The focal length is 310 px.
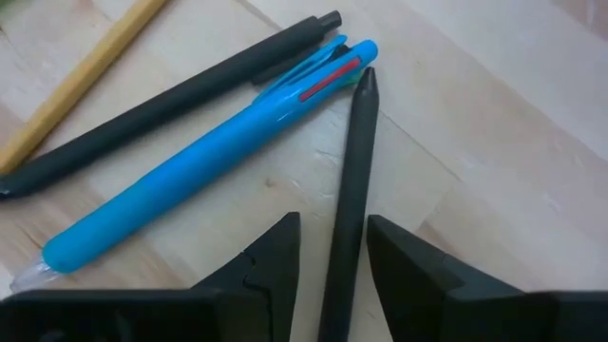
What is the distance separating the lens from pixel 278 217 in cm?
11.0

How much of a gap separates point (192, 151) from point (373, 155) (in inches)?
2.52

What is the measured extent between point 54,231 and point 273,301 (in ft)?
0.31

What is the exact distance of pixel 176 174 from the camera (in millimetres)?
102

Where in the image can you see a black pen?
(356, 142)

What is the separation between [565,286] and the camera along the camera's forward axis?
0.352 feet

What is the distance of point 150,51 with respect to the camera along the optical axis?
121mm

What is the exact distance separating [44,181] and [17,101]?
1.45 inches

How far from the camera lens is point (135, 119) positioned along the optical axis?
11.0 centimetres

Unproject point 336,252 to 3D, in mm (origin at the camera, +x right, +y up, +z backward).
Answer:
(11, -27, -105)

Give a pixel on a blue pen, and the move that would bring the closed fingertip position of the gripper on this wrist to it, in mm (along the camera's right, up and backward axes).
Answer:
(210, 162), offset (-42, 22, 6)

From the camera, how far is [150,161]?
0.11 metres

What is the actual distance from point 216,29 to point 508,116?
119mm

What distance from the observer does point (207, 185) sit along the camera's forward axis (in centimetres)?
11.2

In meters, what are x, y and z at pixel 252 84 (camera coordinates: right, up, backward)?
(-0.020, 0.034, -0.118)

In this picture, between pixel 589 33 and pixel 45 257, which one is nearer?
pixel 45 257

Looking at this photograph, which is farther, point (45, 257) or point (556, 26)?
point (556, 26)

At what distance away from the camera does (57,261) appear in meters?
0.10
